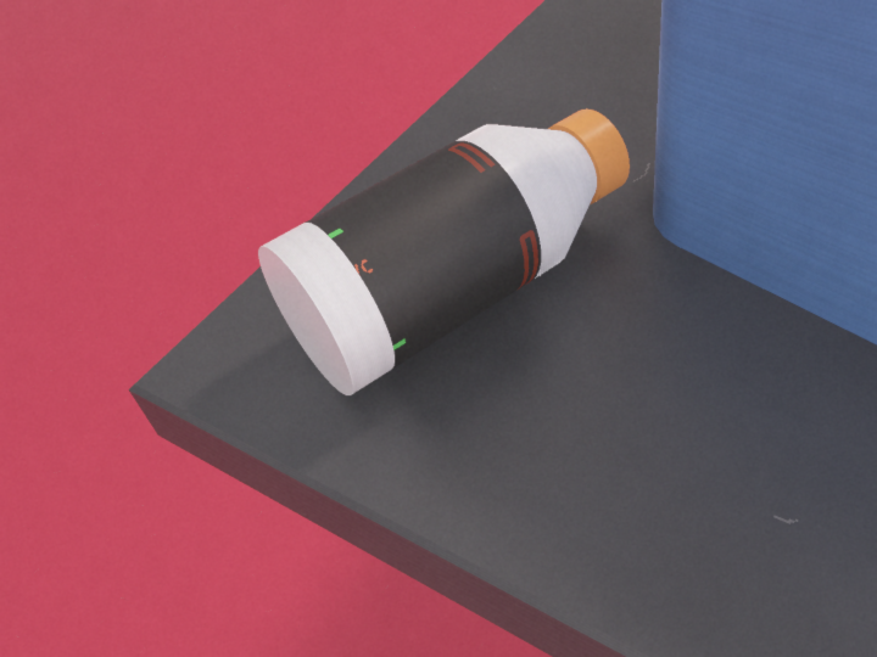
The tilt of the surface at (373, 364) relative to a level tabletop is 80 deg.
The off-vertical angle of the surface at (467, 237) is 37 deg.
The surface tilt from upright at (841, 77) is 0 deg.
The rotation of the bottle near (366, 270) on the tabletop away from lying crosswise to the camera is 36 deg.
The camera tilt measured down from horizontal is 45 deg.
